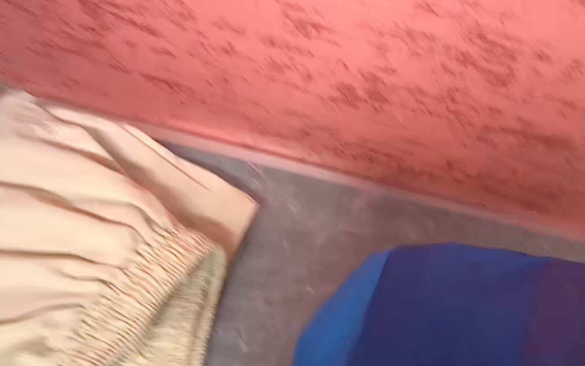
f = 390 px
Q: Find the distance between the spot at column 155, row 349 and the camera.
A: 0.311m
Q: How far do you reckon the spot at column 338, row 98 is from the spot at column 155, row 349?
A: 0.296m
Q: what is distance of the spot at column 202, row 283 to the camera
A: 0.342m
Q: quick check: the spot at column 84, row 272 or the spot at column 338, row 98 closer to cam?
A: the spot at column 84, row 272
